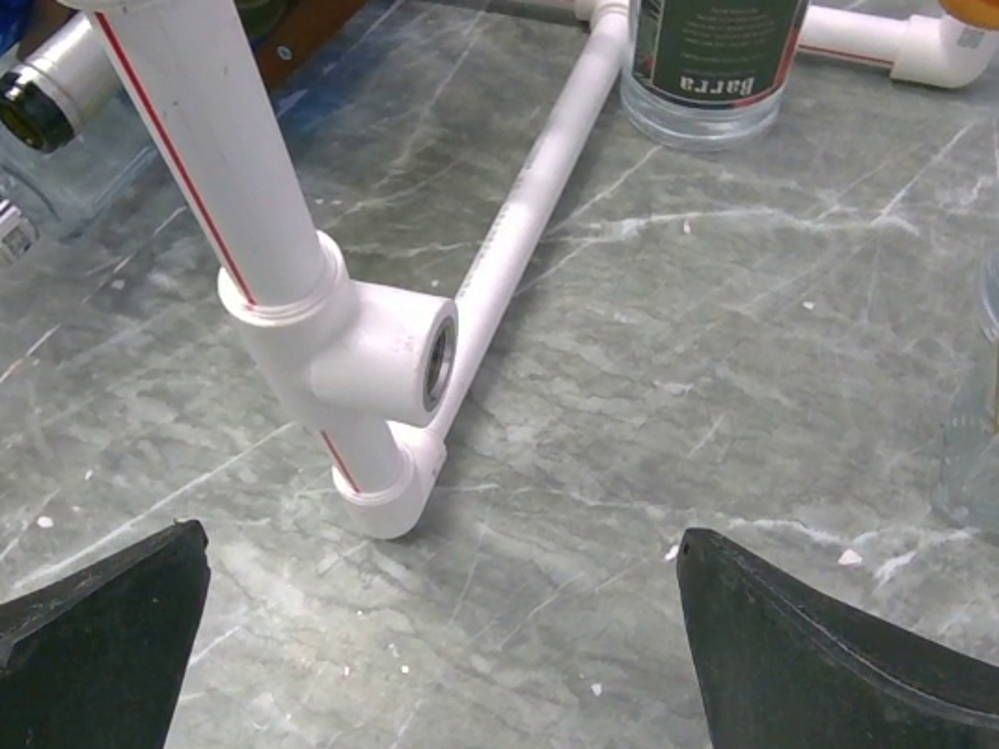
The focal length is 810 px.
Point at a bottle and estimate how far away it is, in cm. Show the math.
Pixel: (709, 60)
Endpoints: (623, 75), (787, 75)
Span in the image = 787 − 623 = 164 px
Actual span ≈ 8.6 cm
Depth = focal length × actual span / span in the image = 810 × 8.6 / 164 = 42.5 cm
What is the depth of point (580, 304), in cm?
41.7
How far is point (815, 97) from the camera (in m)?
0.476
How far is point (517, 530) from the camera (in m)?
0.362
